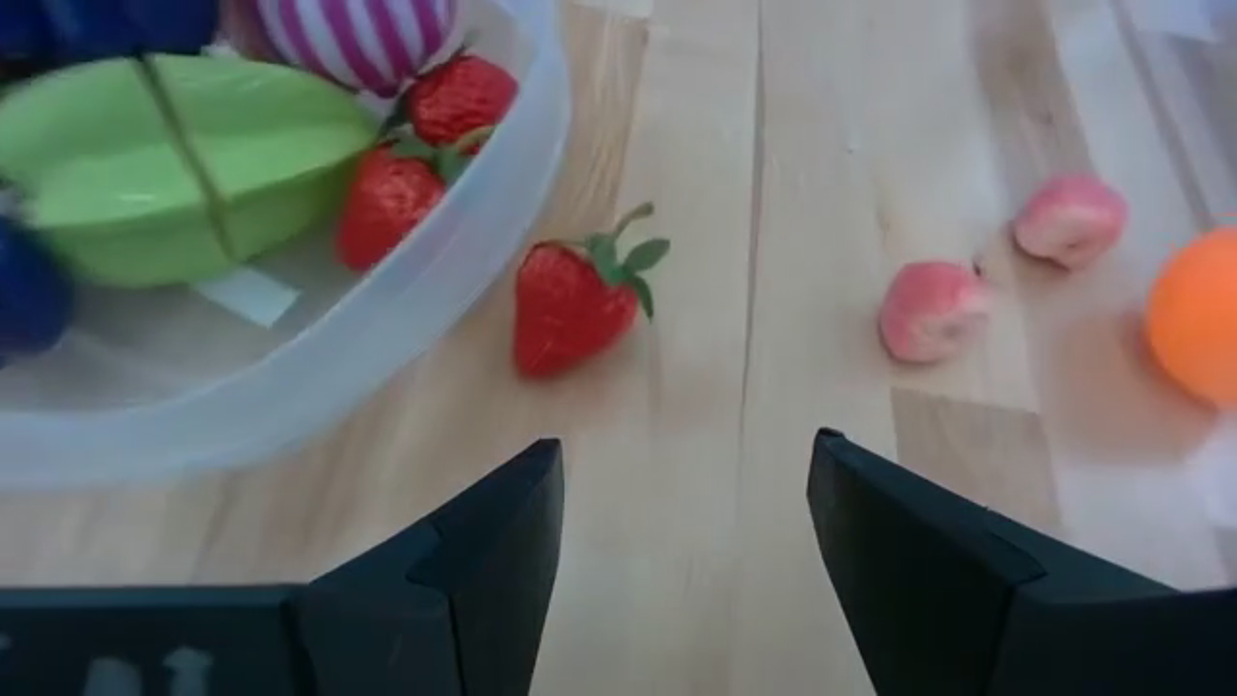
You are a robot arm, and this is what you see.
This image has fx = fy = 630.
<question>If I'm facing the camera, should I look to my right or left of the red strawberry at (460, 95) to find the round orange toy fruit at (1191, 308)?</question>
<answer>left</answer>
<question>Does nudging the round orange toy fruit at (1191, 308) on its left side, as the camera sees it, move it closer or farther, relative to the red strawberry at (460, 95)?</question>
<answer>farther</answer>
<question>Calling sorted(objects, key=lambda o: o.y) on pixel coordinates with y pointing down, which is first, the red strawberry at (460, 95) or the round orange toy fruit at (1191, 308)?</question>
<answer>the red strawberry</answer>
